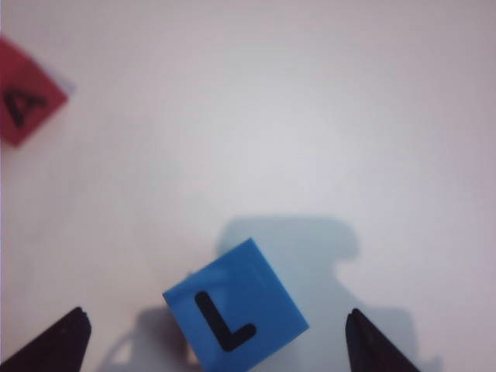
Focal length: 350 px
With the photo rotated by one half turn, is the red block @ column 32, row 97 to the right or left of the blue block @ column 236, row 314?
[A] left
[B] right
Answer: B
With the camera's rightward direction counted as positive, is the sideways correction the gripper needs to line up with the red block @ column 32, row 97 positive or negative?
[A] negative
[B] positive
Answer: A
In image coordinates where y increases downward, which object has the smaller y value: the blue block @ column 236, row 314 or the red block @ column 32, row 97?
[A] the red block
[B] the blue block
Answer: A
